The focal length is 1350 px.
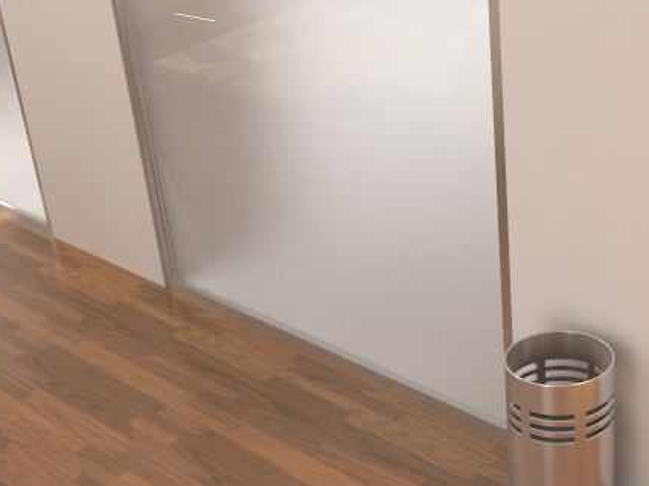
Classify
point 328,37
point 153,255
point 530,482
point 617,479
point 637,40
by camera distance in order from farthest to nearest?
point 153,255
point 328,37
point 617,479
point 530,482
point 637,40

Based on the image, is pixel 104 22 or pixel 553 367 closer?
pixel 553 367

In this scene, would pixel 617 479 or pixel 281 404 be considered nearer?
pixel 617 479

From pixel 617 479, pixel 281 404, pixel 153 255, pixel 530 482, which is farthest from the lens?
pixel 153 255

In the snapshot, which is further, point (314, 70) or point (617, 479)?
point (314, 70)

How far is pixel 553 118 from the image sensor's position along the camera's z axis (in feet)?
9.99

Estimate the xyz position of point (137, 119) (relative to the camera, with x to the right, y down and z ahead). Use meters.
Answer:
(-0.60, -0.39, 4.36)

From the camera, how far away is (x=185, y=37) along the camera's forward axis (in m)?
4.01

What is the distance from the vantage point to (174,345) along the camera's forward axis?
13.9ft

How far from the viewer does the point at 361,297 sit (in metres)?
3.85

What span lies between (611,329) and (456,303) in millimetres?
519

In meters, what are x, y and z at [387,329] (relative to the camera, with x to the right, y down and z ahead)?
(0.18, 0.25, 3.81)

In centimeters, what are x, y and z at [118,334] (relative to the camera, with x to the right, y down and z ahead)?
(-67, 30, 435)

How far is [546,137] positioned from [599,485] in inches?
31.8

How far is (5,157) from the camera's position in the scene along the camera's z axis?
519 cm

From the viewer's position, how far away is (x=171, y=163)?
433 cm

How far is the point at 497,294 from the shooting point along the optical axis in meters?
3.42

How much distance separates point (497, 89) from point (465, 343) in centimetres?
75

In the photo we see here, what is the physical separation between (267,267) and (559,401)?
138cm

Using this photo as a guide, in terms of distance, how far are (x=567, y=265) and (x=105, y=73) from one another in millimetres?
1841

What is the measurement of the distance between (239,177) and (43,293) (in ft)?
3.33

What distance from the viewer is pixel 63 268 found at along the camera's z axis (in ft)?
15.9

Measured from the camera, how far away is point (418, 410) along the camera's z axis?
3757 millimetres
